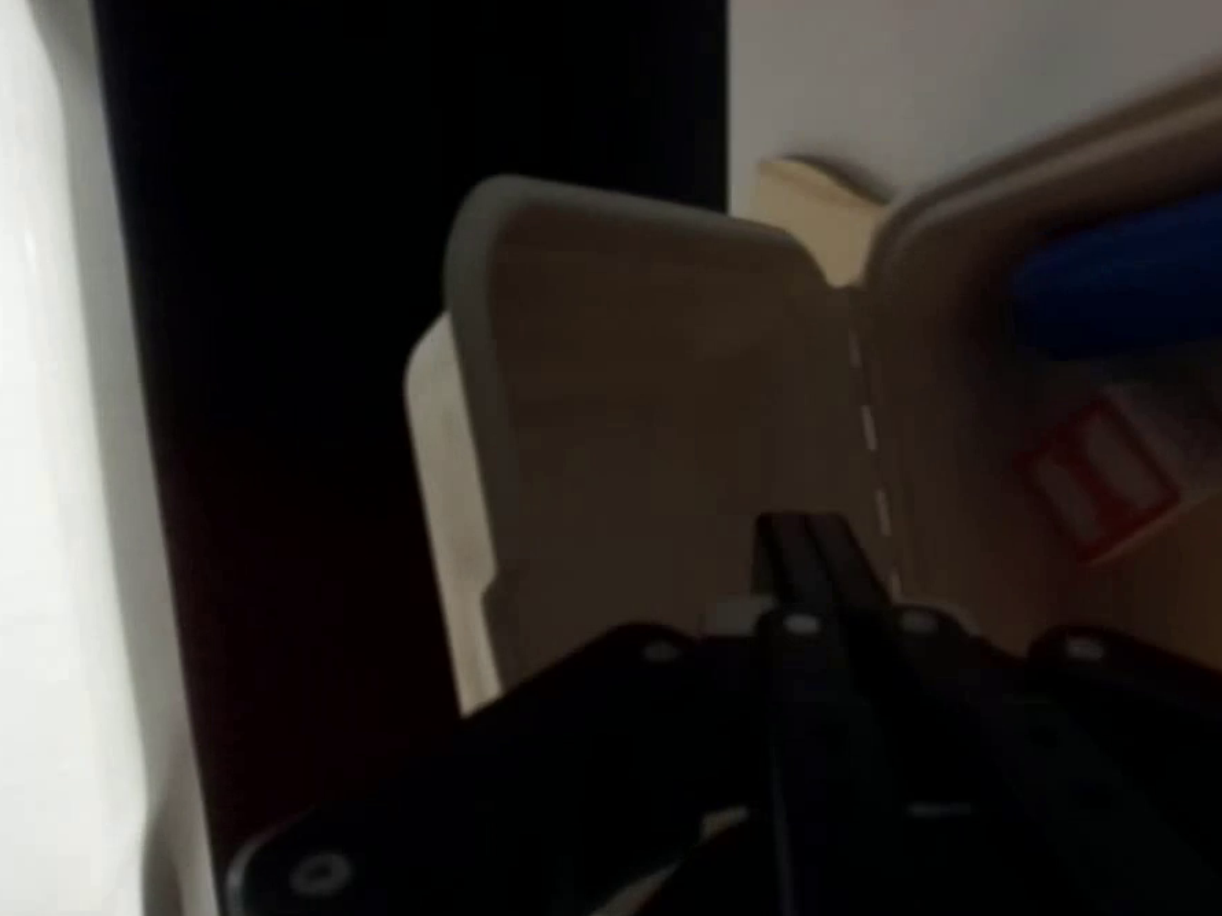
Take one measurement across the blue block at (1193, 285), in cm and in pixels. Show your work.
Physical span ≈ 3.1 cm
Edge pixels: (1173, 203), (1207, 338)
Apparent span = √((1207 − 1173)² + (338 − 203)²) = 139 px
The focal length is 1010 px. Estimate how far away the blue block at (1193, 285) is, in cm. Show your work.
Distance = focal length × physical span / apparent span = 1010 × 3.1 / 139 = 22.5 cm
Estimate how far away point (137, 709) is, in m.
0.844
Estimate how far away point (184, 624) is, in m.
0.785
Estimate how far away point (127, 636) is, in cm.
82.1
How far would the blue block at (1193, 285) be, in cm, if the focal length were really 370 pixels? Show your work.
Distance = focal length × physical span / apparent span = 370 × 3.1 / 139 = 8.3 cm
